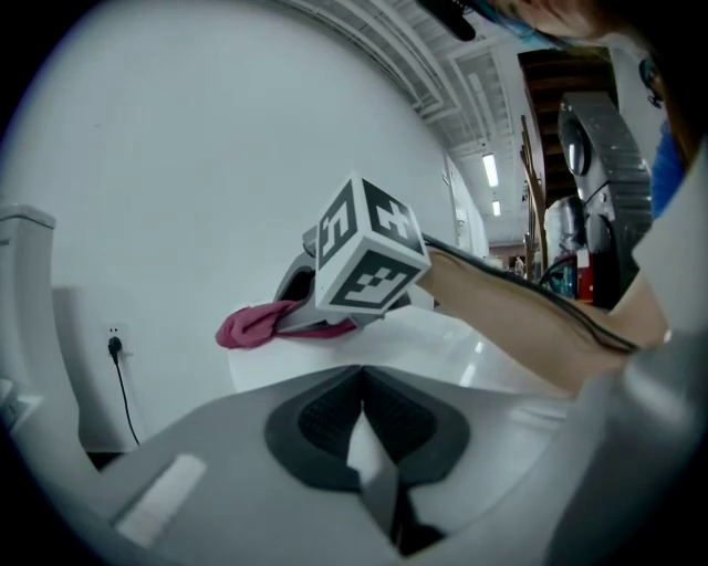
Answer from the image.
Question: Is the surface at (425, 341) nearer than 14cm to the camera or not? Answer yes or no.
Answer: No.

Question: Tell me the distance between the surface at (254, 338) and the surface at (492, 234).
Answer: 606.9cm.

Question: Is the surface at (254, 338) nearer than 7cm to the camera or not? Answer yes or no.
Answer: No.

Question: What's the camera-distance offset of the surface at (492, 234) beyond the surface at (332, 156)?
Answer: 353.0cm.

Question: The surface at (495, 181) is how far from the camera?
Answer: 272.1cm.

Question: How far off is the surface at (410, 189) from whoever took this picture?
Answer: 114.9cm.

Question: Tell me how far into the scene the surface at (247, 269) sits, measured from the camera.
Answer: 44.6cm.

